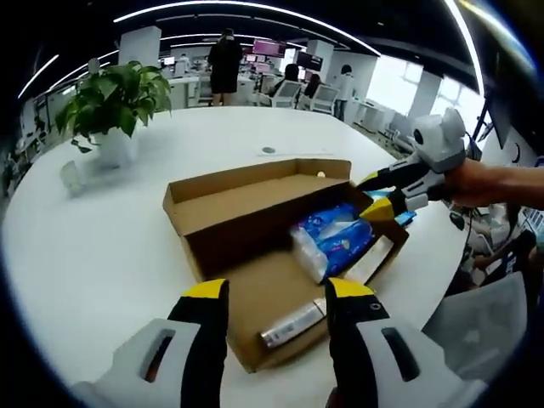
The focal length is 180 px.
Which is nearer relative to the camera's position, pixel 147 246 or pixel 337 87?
pixel 147 246

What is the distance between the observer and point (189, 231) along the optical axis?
0.180 meters

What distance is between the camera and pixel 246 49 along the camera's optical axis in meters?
3.688

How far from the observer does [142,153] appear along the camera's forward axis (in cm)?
42.7

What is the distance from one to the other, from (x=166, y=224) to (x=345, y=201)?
33.5cm

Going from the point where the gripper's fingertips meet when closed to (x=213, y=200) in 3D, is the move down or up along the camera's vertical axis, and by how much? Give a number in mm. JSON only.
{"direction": "up", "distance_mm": 54}

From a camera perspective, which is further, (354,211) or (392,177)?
(354,211)

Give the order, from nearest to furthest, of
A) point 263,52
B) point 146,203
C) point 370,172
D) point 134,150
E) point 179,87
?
point 146,203, point 134,150, point 370,172, point 179,87, point 263,52

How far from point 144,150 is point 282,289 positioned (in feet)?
1.837

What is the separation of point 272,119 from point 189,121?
387 mm

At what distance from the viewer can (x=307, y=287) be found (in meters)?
0.238

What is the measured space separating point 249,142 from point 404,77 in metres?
5.506

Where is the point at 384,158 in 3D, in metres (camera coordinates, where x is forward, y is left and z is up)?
(0.726, -0.500, 0.206)

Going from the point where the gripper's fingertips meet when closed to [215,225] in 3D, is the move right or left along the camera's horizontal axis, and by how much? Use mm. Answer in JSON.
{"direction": "left", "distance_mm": 69}

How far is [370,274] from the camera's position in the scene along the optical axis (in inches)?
7.94

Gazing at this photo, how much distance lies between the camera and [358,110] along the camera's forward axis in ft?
13.079

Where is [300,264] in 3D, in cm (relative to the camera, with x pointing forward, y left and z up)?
(26.7, -3.4, -9.7)

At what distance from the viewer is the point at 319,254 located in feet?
0.794

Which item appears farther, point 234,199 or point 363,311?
point 234,199

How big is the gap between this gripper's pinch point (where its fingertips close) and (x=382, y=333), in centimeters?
8.7

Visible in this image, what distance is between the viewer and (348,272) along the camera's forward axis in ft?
0.662

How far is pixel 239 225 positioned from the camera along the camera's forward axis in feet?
0.713

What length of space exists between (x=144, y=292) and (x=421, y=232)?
2.053ft

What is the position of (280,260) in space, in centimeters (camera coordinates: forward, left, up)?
(26.7, -0.4, -9.0)

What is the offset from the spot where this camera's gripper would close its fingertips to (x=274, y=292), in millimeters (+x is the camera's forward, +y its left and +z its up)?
(102, 2, -75)

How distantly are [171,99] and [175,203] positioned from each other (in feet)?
9.571

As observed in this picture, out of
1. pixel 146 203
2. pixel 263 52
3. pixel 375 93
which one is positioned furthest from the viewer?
pixel 375 93
